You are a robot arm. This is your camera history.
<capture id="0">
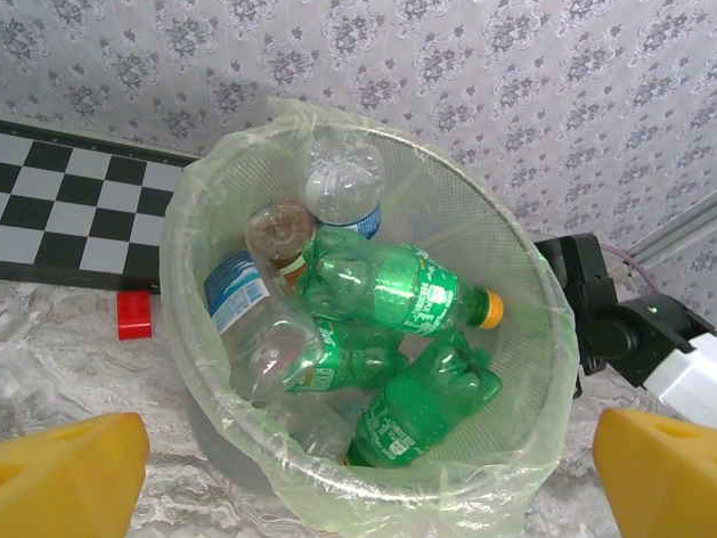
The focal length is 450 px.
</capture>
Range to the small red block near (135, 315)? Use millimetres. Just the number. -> 472
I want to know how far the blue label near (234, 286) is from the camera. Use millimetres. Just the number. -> 281
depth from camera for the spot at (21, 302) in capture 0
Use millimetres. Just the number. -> 454
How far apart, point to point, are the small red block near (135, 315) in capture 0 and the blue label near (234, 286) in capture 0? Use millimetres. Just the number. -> 251
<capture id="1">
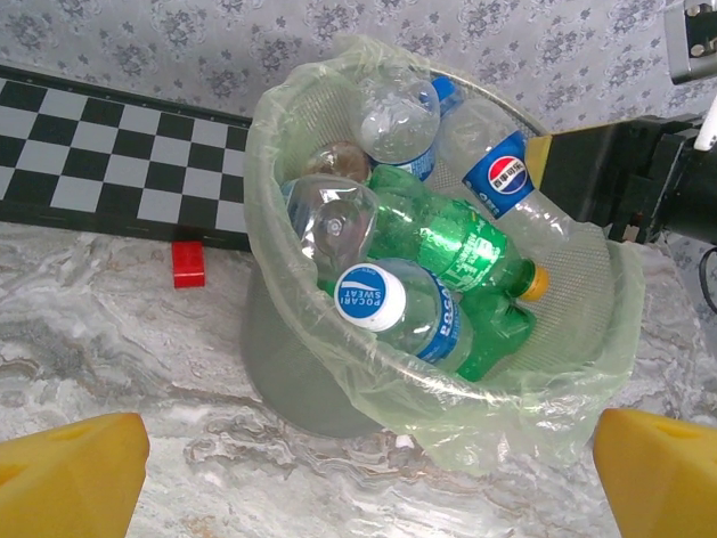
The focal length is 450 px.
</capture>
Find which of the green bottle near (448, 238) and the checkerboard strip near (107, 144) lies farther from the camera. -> checkerboard strip
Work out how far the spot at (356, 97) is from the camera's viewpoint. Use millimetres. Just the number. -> 334
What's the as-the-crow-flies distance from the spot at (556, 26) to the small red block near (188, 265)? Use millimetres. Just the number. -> 532
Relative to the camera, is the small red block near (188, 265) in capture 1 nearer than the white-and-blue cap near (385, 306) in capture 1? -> no
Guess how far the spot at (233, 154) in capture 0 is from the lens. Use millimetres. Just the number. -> 283
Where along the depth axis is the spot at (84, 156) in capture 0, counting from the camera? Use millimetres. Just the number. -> 519
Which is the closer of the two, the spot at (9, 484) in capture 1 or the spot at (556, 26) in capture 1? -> spot at (9, 484) in capture 1
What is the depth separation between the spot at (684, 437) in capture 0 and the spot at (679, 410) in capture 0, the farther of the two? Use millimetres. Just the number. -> 290
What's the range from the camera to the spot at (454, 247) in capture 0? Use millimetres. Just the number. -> 393
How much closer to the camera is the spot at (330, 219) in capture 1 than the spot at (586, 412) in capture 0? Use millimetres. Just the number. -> 394
